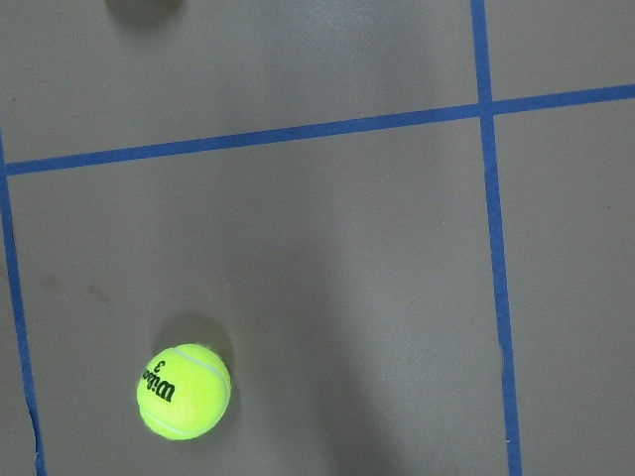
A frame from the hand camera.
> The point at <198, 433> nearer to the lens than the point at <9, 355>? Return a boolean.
True
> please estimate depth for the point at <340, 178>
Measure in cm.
36.4
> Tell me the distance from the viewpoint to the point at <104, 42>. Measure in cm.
37.5
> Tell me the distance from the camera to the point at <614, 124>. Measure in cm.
34.1
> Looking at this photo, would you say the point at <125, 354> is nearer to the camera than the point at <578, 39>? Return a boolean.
False
